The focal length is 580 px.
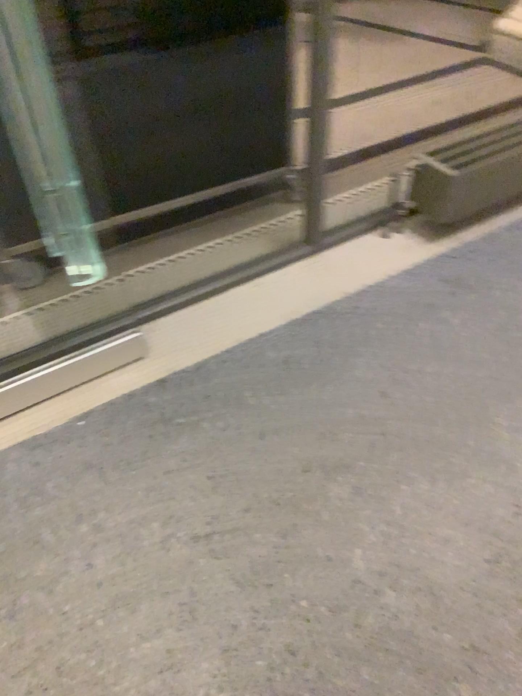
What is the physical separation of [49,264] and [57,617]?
1.41m

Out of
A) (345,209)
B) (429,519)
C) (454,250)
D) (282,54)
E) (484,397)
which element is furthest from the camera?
(345,209)

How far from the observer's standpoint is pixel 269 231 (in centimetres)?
240

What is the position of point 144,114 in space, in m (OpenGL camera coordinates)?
(-0.40, 0.78, -1.97)

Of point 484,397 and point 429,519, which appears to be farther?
point 484,397

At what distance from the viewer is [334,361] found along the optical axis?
1824 mm

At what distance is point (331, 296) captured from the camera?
206 centimetres

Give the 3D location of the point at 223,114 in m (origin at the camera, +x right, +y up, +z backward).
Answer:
(-0.13, 0.82, -2.09)

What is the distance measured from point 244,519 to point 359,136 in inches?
87.9

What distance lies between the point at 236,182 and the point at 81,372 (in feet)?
3.34

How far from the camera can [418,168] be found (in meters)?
2.55

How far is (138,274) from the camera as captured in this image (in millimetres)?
2217

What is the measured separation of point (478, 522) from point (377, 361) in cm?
57

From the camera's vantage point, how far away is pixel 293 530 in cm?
143

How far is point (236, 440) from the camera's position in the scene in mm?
1619

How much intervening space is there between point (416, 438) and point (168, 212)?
144cm

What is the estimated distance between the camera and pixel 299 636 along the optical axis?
1.25m

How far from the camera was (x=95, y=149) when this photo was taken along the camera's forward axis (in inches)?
78.9

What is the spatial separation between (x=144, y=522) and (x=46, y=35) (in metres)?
1.40

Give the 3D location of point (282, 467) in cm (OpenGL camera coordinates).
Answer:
(6, -34, -155)

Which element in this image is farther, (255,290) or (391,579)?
(255,290)

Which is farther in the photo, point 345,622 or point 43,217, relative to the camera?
point 43,217

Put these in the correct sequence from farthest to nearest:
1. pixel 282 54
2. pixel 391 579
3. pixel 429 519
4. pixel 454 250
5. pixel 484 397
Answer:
1. pixel 454 250
2. pixel 282 54
3. pixel 484 397
4. pixel 429 519
5. pixel 391 579
